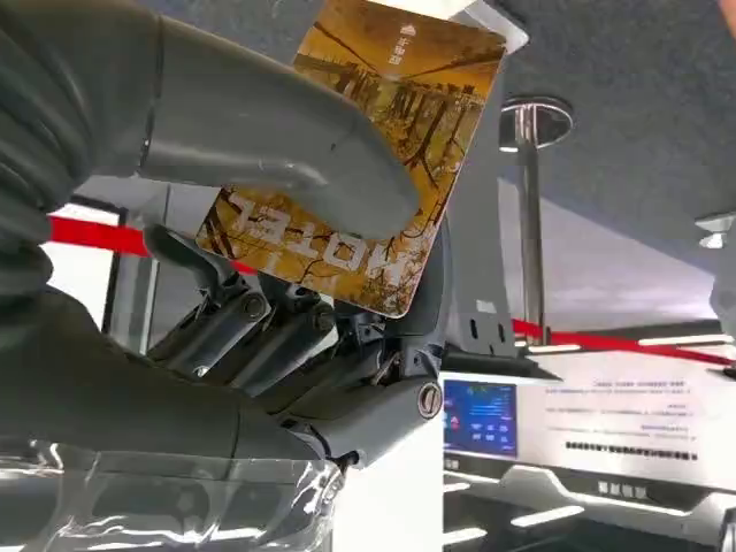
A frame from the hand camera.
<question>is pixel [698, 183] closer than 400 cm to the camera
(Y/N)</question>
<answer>Y</answer>
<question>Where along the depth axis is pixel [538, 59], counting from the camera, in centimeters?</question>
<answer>approximately 159.1 cm</answer>
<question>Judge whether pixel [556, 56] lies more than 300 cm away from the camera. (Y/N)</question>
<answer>N</answer>
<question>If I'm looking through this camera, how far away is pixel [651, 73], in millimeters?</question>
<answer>approximately 1625 mm</answer>
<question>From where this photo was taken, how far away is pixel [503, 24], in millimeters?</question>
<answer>approximately 1403 mm</answer>
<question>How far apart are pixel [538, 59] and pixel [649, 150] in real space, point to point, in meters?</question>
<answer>approximately 0.863 m</answer>
